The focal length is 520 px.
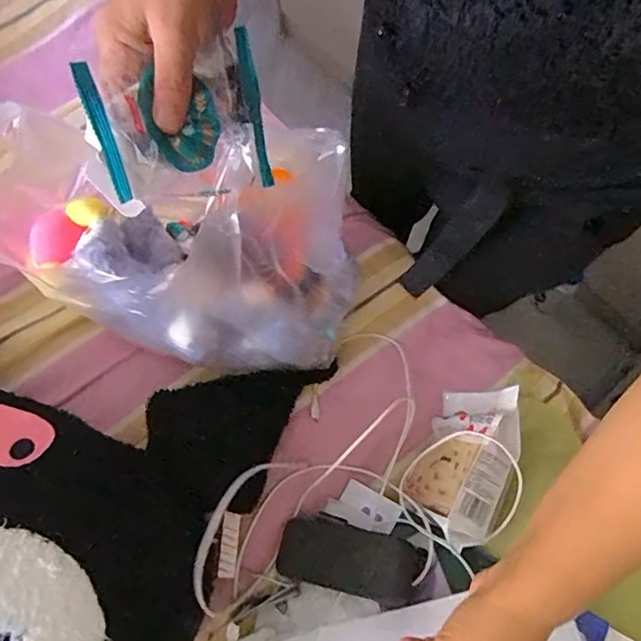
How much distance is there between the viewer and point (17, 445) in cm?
48.0

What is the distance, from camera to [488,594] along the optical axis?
1.106 feet

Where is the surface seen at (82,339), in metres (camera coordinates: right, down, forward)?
(-0.314, 0.025, 0.692)

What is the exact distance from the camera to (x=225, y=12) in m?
0.344

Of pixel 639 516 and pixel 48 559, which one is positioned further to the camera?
pixel 48 559

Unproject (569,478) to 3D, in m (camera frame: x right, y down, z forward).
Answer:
(0.164, 0.104, 0.345)

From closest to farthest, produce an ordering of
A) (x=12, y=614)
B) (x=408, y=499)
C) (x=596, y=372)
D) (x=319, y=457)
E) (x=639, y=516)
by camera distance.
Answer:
(x=639, y=516) → (x=12, y=614) → (x=408, y=499) → (x=319, y=457) → (x=596, y=372)

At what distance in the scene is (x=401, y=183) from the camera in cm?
80.8

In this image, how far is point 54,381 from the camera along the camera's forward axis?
66.7 centimetres

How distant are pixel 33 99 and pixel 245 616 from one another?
0.764m

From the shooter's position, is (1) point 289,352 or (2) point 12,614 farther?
(1) point 289,352

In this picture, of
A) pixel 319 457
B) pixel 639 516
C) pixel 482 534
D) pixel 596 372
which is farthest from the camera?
pixel 596 372

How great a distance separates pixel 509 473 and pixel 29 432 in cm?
47.8

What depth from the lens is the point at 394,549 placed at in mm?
572

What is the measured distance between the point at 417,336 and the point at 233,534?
33.6 cm

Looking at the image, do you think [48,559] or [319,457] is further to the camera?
[319,457]

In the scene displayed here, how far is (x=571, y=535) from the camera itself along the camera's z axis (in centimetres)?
31.6

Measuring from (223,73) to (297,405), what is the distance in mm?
408

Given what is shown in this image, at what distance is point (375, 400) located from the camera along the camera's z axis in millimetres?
678

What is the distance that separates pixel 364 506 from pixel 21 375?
454mm

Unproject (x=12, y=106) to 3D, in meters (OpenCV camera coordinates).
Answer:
(-0.238, -0.166, 0.406)

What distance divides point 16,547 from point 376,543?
0.353 meters

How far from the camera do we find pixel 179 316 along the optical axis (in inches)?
20.26
